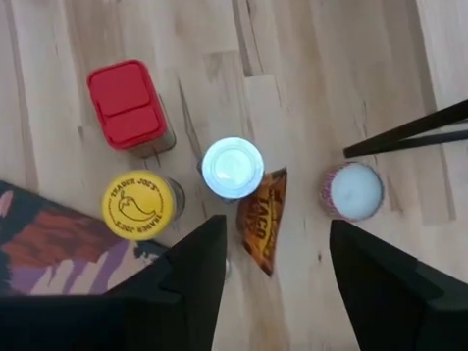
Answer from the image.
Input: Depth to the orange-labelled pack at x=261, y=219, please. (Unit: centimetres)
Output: Approx. 26.0 cm.
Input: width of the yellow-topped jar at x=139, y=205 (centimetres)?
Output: Approx. 5.0 cm.
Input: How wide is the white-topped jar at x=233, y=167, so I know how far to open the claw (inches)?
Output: Approx. 1.7 in.
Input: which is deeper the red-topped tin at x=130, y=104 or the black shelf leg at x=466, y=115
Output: The red-topped tin.
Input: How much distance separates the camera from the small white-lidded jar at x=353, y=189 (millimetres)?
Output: Approx. 317 mm.
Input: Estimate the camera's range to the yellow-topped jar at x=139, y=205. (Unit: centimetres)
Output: Approx. 21.7 cm.
